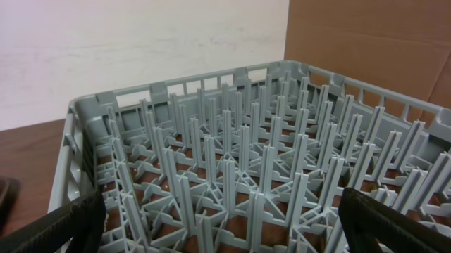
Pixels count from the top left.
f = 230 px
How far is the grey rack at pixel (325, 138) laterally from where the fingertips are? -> Right by 14.6 centimeters.
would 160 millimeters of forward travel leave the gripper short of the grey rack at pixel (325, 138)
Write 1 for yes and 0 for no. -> 1
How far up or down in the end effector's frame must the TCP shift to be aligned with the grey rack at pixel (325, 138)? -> Down by 8.2 centimeters.
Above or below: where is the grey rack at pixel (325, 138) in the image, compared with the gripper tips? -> Above.
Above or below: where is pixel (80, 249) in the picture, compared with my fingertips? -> Below.
